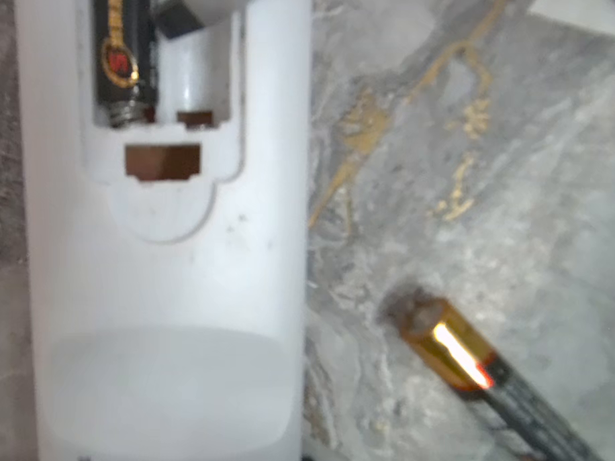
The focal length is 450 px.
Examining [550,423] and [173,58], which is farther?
[550,423]

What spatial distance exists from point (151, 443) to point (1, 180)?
0.198 ft

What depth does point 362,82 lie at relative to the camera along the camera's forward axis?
0.09 metres

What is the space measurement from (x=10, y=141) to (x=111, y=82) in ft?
0.12

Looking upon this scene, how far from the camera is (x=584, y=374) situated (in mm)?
103

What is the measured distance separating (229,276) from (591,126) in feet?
0.22

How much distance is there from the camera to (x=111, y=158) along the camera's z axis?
0.07 meters

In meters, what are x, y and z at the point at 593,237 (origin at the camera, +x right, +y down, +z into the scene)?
(0.048, 0.001, 0.100)

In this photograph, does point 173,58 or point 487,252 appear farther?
point 487,252

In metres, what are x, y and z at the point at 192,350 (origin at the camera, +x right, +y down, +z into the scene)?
(-0.019, 0.019, 0.072)

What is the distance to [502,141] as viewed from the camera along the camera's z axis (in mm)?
95

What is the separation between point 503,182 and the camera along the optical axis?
96mm

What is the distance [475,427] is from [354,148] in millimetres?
56

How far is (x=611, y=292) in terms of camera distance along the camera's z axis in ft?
0.33

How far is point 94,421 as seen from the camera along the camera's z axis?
0.227 ft

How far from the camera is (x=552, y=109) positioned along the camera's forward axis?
9.6cm

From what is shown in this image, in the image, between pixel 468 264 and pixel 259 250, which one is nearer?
pixel 259 250
